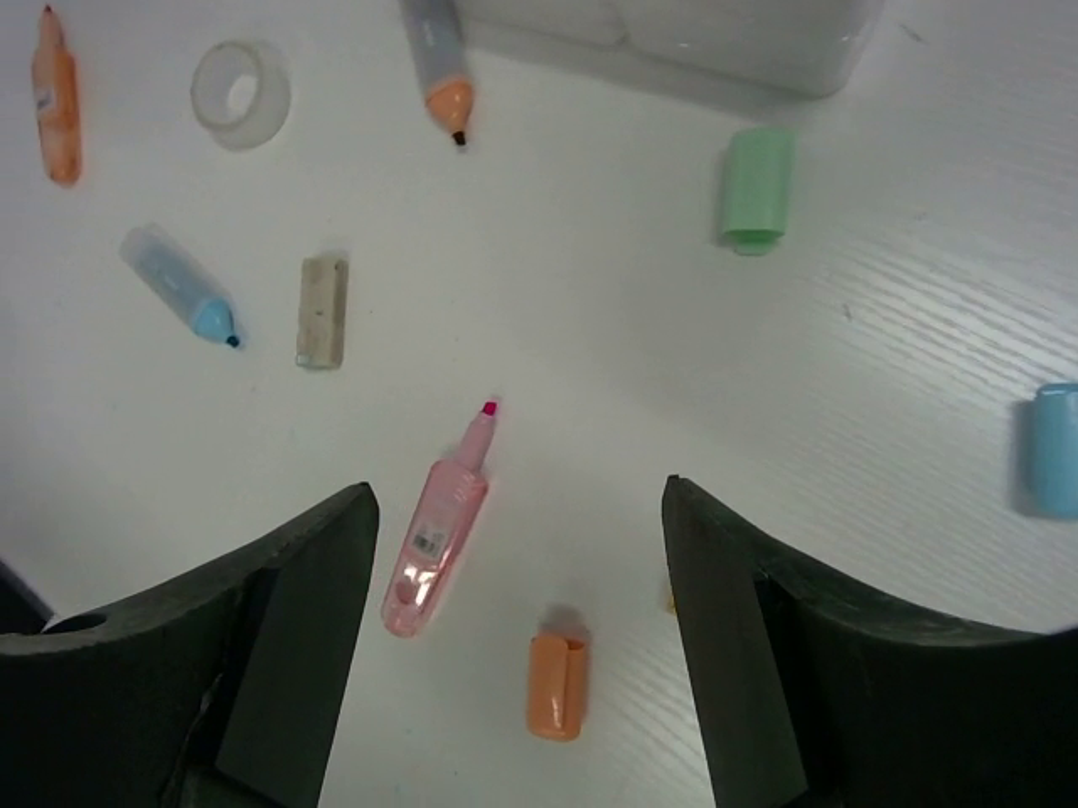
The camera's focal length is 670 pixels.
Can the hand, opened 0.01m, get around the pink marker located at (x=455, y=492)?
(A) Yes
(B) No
(B) No
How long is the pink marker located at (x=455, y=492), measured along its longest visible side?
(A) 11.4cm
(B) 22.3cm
(A) 11.4cm
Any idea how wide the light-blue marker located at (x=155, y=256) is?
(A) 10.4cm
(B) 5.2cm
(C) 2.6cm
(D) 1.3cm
(C) 2.6cm
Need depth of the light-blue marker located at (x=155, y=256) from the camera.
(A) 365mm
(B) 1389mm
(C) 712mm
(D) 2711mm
(A) 365mm
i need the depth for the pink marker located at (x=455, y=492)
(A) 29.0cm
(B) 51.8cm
(A) 29.0cm
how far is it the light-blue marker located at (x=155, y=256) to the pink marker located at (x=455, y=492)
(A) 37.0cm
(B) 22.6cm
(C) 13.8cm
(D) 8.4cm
(B) 22.6cm
